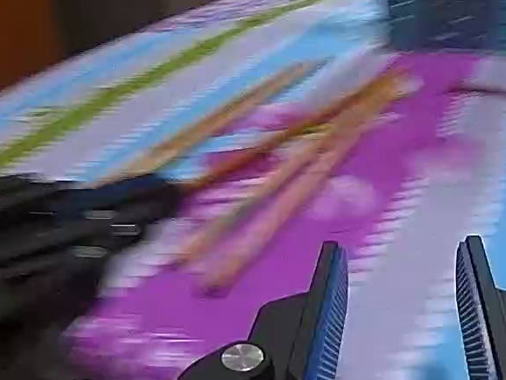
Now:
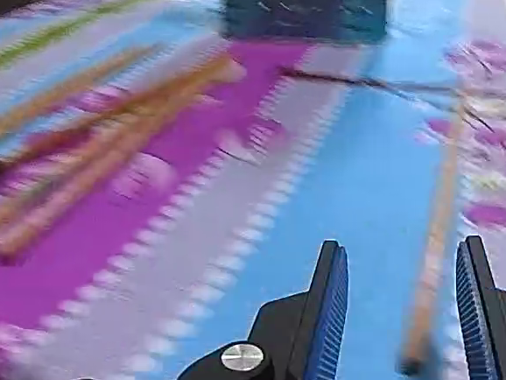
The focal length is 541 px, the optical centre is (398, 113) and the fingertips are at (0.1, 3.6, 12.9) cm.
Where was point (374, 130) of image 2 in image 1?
out of view
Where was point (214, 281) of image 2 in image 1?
[440, 308]
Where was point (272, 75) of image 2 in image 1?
[444, 90]
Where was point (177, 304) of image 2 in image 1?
[409, 334]
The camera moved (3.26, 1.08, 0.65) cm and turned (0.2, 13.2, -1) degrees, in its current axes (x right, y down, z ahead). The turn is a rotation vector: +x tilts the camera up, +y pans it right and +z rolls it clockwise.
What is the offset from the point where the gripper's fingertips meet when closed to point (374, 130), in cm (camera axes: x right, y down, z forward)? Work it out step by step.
Match in image 1: out of view, so can't triangulate
Depth by eye ≈ 27.7 cm
Right of the camera = (x - centre x) × depth / focal length = (374 - 398) × 27.7 / 541 = -1.2 cm
Down from the camera = (y - centre y) × depth / focal length = (130 - 113) × 27.7 / 541 = 0.9 cm
Offset = (right, down, depth) - fingertips = (-1.2, 0.9, 27.7) - (0.1, 3.6, 12.9) = (-1.3, -2.7, 14.8) cm
Would the fingertips close on that exact spot? no
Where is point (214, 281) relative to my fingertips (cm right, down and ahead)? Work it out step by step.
Match in image 1: (440, 308)
Lens distortion: too large to triangulate
Depth by eye ≈ 16.2 cm
Right of the camera ≈ -5.9 cm
Down from the camera ≈ 5.4 cm
Offset = (right, down, depth) - fingertips = (-5.9, 5.4, 16.2) - (0.1, 3.6, 12.9) = (-6.0, 1.8, 3.3) cm
Would the fingertips close on that exact spot? no
